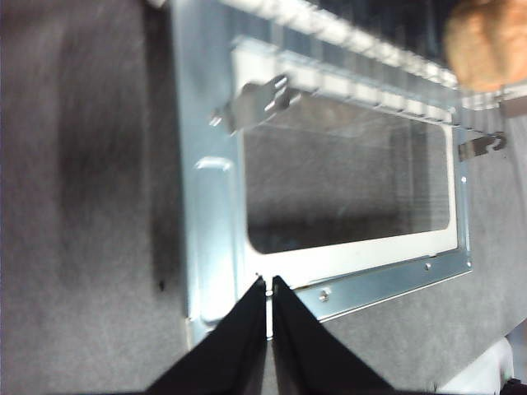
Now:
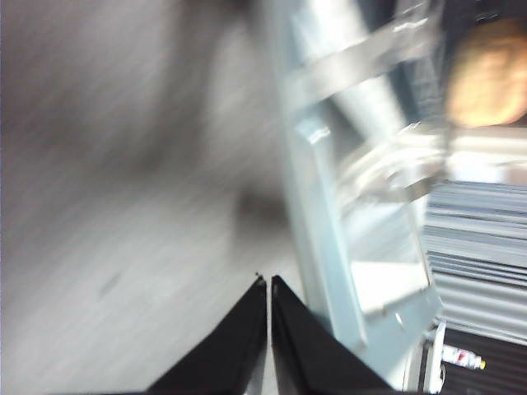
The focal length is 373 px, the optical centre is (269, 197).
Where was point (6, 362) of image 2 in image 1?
[92, 352]
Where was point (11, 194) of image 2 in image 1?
[68, 233]
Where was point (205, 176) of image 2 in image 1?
hidden
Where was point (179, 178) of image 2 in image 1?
hidden
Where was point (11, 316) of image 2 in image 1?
[89, 318]
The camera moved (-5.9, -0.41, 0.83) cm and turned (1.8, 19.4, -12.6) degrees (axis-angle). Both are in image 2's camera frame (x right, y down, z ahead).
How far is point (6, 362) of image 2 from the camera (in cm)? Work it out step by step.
Match in image 1: (92, 352)
Lens distortion: small
Without the rotation = (92, 352) rotated by (-1.8, -19.4, 12.6) degrees = (-151, 342)
Parallax in x = -151 - 6 = -157 px
Pixels from centre = -151 - 269 = -420 px
Depth = (focal length * move right - pixels from centre * move ahead) / parallax = (373 * (-5.9) - (-420) * 0.83) / (-157) = (-2200.7 - (-348.6)) / (-157) = -1852.1 / (-157) = 11.8 cm
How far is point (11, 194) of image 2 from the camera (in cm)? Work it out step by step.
Match in image 1: (68, 233)
Lens distortion: small
Without the rotation = (68, 233) rotated by (-1.8, -19.4, 12.6) degrees = (-147, 182)
Parallax in x = -147 - 11 = -158 px
Pixels from centre = -147 - 269 = -416 px
Depth = (focal length * move right - pixels from centre * move ahead) / parallax = (373 * (-5.9) - (-416) * 0.83) / (-158) = (-2200.7 - (-345.28)) / (-158) = -1855.42 / (-158) = 11.7 cm
